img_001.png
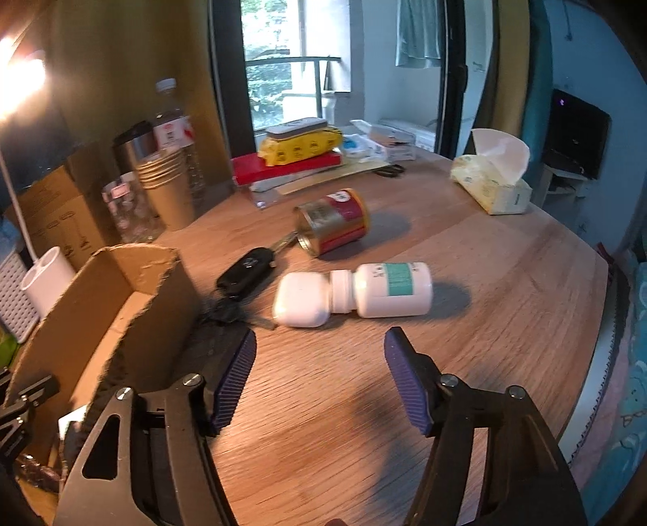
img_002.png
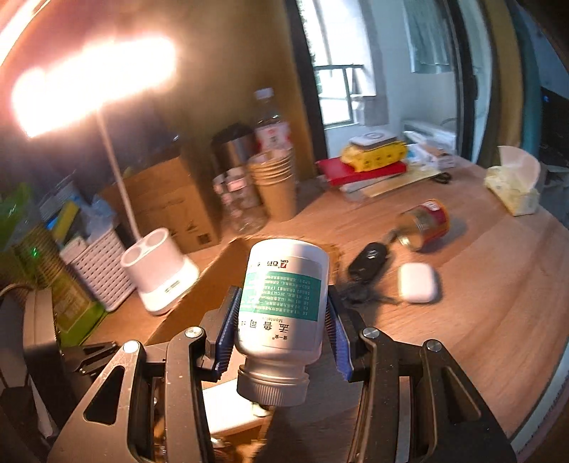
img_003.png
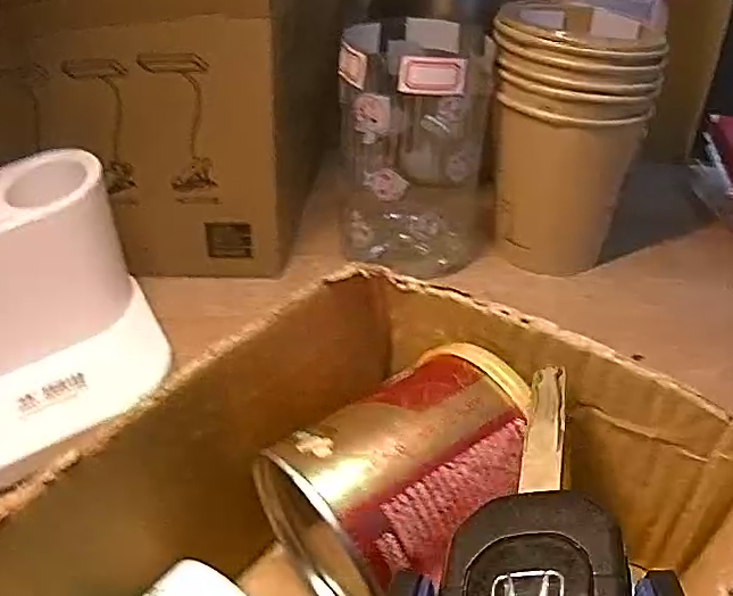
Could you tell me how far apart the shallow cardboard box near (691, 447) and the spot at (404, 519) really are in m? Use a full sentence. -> The segment joining the shallow cardboard box near (691, 447) and the spot at (404, 519) has a length of 0.072m.
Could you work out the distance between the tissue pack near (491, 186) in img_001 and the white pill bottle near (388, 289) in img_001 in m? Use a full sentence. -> Measured point to point, the tissue pack near (491, 186) in img_001 and the white pill bottle near (388, 289) in img_001 are 0.256m apart.
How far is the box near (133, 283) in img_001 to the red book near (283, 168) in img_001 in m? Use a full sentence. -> As the crow flies, the box near (133, 283) in img_001 to the red book near (283, 168) in img_001 is 0.277m.
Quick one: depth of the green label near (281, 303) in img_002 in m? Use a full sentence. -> From where the picture was taken, the green label near (281, 303) in img_002 is about 0.086m away.
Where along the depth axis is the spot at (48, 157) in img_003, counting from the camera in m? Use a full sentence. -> The spot at (48, 157) in img_003 has a depth from the camera of 0.260m.
